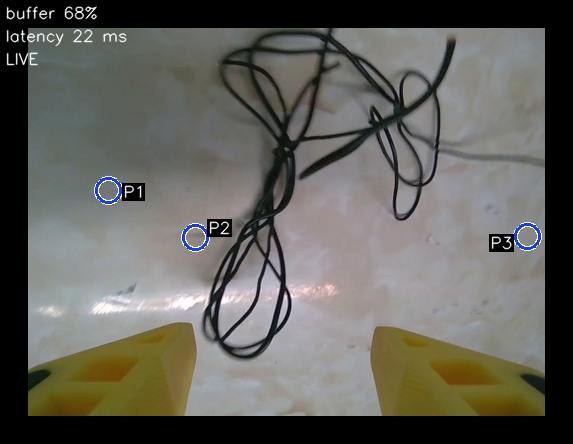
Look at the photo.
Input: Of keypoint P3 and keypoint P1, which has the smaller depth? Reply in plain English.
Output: Keypoint P1 is in front.
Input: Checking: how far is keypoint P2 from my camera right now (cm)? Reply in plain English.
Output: The depth is 15.5 cm.
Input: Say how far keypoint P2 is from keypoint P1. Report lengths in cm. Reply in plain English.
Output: Looks like 4.3 cm.
